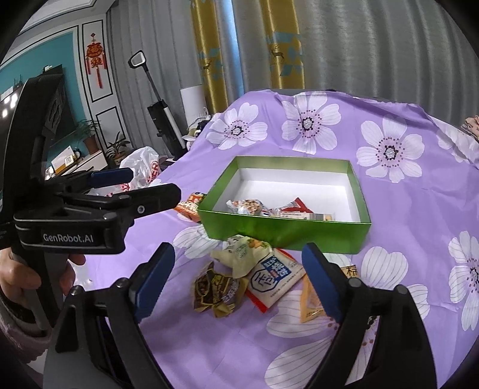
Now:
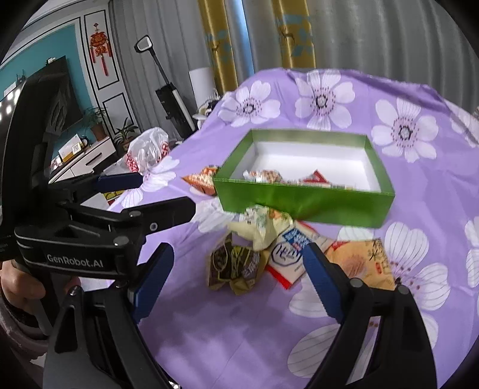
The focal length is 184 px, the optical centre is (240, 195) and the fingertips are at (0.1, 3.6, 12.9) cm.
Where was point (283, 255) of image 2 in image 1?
[261, 282]
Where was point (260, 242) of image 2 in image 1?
[239, 270]
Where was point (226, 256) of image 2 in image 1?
[208, 284]
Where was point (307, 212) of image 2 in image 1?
[285, 241]
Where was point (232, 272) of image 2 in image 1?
[213, 297]
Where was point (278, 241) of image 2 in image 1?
[257, 269]
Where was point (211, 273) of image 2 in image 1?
[195, 298]
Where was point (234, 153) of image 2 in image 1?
[219, 180]
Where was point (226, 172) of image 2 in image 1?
[210, 200]
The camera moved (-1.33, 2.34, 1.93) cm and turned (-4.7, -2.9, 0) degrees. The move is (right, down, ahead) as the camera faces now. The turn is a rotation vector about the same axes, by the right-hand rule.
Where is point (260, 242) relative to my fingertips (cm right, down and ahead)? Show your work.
Match in image 1: (239, 270)
Lens distortion: small
With the camera's turn undone = (239, 270) rotated by (4.7, 2.9, 0) degrees = (248, 253)
Parallax in x = 248 - 260 = -12 px
Pixels from centre = 248 - 240 = 8 px
Depth = (focal length × move right - pixels from centre × move ahead) / parallax = (184 × (-1.33) - 8 × 1.93) / (-12) = (-244.72 - 15.44) / (-12) = -260.16 / (-12) = 21.7 cm
Right of the camera ≈ 2.3 cm
Down from the camera ≈ 5.7 cm
Offset = (right, down, depth) - fingertips = (2.3, 5.7, 21.7) - (0.1, 3.6, 12.9) = (2.2, 2.1, 8.8) cm
If I closed now, would that point be between the fingertips? no
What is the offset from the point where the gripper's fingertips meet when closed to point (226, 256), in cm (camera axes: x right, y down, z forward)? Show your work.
Match in image 1: (208, 284)
Lens distortion: small
With the camera's turn undone = (208, 284) rotated by (4.7, 2.9, 0) degrees = (218, 265)
Parallax in y = 265 - 256 = 9 px, too small to triangulate
Depth by eye ≈ 19.5 cm
Right of the camera ≈ -1.5 cm
Down from the camera ≈ 6.8 cm
Offset = (right, down, depth) - fingertips = (-1.5, 6.8, 19.5) - (0.1, 3.6, 12.9) = (-1.6, 3.2, 6.6) cm
If I closed now, would that point be between the fingertips? no
